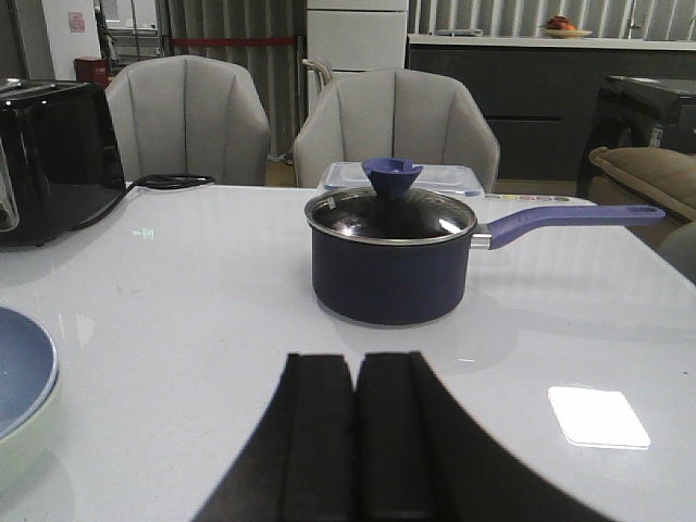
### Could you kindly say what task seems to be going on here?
The gripper seems to be facing the lidded pan, perhaps to handle it or its lid, but the exact task isn't clear.

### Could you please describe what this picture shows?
A dark blue saucepan with a glass lid and a long purple-blue handle stands on a white table, with a black appliance and part of a bowl to the left, two light-coloured chairs behind, and dark gripper fingers in the foreground.

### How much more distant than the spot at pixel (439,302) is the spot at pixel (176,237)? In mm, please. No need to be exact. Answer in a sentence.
The spot at pixel (176,237) is farther by 192 millimetres.

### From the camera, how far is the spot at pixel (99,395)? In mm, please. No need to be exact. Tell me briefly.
Maybe 408 millimetres.

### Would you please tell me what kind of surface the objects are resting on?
They are resting on a glossy white tabletop.

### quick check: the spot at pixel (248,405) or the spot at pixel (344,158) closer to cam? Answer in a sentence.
The spot at pixel (248,405) is the nearer one.

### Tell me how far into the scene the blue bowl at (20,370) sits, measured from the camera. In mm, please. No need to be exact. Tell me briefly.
Roughly 369 millimetres from the viewpoint.

